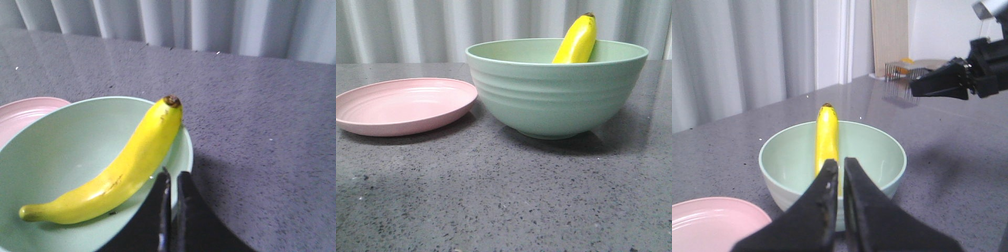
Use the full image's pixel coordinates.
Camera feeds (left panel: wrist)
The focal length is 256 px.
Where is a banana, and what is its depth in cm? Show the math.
Location: (120, 173)
Endpoints: (50, 222), (181, 120)
Span in pixels = sqrt((181 - 50)^2 + (222 - 120)^2) = 166 px
Actual span: about 16.6 cm
Distance from the camera = focal length * actual span / span in pixels = 256 * 16.6 / 166 = 25.6 cm
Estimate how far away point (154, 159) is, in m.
0.267
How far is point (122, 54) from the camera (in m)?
0.630
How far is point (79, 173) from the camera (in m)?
0.319
